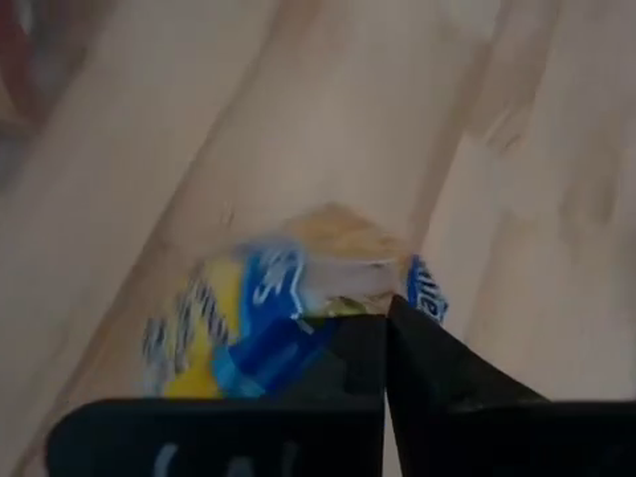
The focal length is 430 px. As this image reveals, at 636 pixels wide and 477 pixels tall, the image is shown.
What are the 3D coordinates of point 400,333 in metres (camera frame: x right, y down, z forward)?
(0.016, 0.018, 0.080)

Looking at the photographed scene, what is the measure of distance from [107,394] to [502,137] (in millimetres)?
269

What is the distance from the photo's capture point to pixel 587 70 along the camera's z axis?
0.32 meters

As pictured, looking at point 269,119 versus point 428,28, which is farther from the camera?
point 428,28

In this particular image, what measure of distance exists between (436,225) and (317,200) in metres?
0.07

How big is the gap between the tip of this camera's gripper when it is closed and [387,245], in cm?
13.2

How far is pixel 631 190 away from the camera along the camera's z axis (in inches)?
12.24

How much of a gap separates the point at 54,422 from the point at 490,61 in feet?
1.05

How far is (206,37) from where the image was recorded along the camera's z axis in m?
0.23

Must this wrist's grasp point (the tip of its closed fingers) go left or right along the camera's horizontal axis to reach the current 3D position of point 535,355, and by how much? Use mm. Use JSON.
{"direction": "right", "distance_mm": 119}

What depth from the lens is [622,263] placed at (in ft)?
0.96

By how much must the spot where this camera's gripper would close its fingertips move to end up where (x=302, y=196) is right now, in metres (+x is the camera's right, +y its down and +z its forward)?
(-0.025, -0.042, 0.122)

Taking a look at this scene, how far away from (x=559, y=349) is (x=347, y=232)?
162 mm

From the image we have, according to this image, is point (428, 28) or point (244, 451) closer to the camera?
point (244, 451)

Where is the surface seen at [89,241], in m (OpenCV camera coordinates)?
(-0.101, 0.001, 0.196)

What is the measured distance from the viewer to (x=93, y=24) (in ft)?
0.70

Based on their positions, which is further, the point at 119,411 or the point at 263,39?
the point at 263,39

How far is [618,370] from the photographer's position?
10.88 inches

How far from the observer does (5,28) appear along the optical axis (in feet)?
0.61

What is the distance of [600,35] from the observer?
0.33 metres

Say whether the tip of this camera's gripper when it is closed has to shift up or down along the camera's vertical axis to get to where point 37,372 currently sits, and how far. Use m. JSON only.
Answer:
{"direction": "down", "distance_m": 0.035}

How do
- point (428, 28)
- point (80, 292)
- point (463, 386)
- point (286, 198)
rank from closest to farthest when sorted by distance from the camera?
point (463, 386)
point (80, 292)
point (286, 198)
point (428, 28)

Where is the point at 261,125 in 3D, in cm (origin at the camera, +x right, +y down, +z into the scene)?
(-2.9, -6.0, 23.1)

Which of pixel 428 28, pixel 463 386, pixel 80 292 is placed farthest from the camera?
pixel 428 28

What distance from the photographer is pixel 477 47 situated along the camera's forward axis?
0.946 feet

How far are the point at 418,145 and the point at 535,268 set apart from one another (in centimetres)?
11.2

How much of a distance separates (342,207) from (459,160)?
0.287 feet
